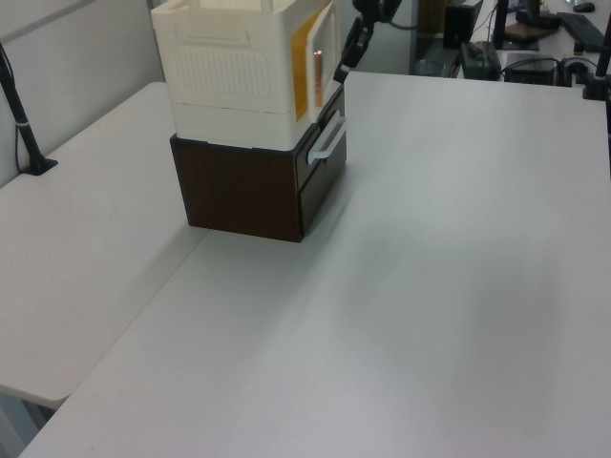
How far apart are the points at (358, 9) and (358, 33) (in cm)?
3.9
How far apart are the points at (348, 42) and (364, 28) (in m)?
0.043
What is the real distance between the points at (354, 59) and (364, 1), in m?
0.097
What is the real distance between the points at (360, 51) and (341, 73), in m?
0.074
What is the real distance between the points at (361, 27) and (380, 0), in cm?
5.2
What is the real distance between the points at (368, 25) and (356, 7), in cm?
3.5
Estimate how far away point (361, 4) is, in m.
0.960
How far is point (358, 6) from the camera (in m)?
0.964
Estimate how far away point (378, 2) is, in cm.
94.6
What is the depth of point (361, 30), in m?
0.972
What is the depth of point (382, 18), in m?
0.965
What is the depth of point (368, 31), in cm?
97.4
